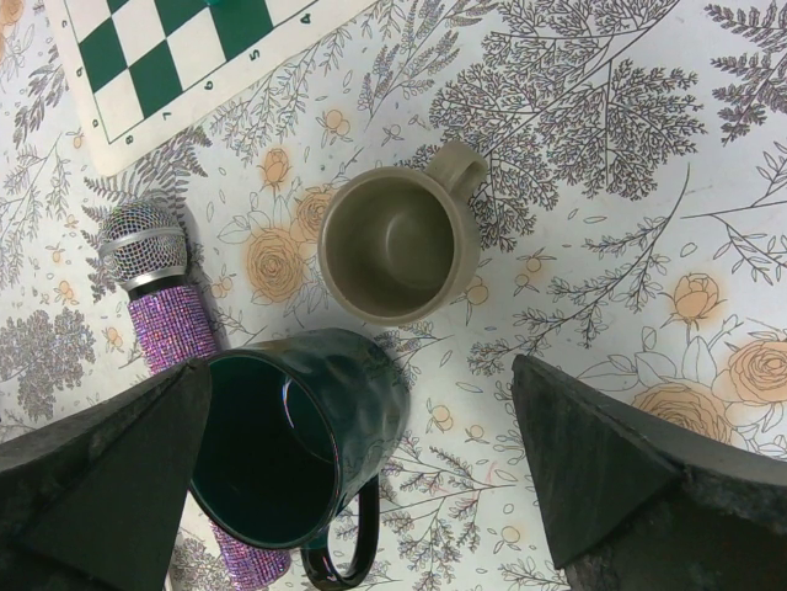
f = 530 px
Operator: In Hebrew reading order, which of the purple cylinder at pixel (167, 313) or the mug at pixel (399, 240) would be read last?
Robot: the purple cylinder
Operator: If the arm picks up the mug at pixel (399, 240) and sets it down on the purple cylinder at pixel (167, 313), is its sideways motion in the image rightward?
Robot: no
